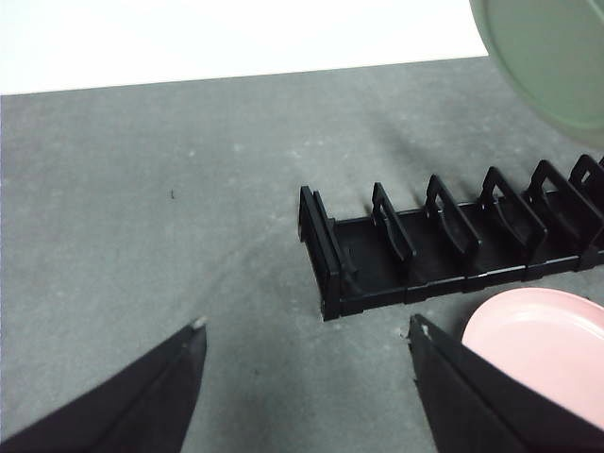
To get the tool pointing straight at the pink plate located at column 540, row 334, which way do I go and by how much?
Answer: Right by 229mm, then down by 179mm.
Where does the rack located at column 389, row 257 sit laterally compared with the fingertips?
Answer: Right by 89mm.
Does the TCP fall short of the pink plate after 200mm along its heading? Reply YES or NO.
Answer: YES.
Compute the distance along the gripper's forward axis from the finger tips to the rack located at column 389, row 257.
Answer: 335mm.
